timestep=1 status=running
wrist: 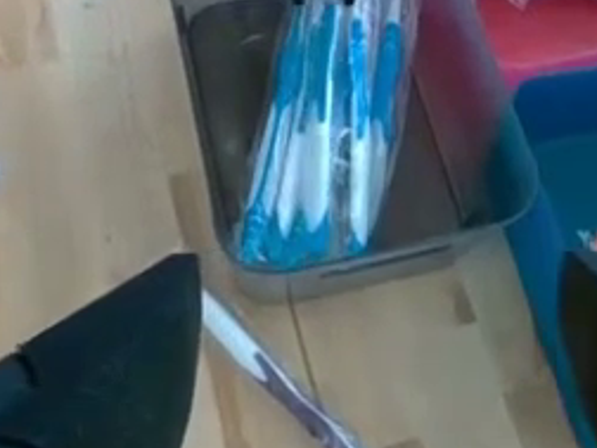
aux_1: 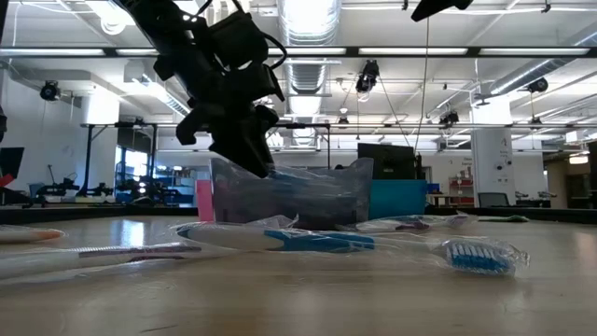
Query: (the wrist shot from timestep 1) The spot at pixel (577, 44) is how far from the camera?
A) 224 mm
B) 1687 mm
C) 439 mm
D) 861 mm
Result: C
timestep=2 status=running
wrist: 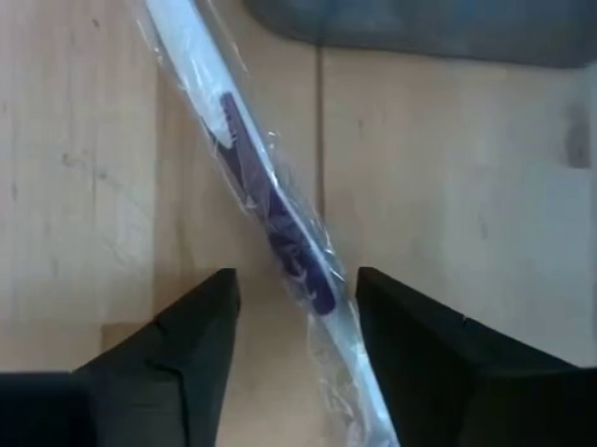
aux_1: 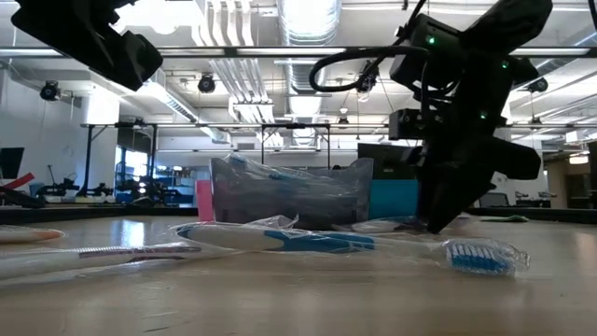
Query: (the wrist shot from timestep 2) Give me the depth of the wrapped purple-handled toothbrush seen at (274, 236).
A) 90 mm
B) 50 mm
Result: A
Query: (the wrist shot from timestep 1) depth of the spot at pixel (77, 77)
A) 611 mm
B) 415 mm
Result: B
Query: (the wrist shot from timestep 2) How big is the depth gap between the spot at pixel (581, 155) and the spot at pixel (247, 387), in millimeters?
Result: 22 mm
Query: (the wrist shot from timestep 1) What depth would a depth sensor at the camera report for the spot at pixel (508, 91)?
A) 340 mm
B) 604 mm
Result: A
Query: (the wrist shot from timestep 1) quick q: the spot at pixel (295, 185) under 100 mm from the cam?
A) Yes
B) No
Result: B
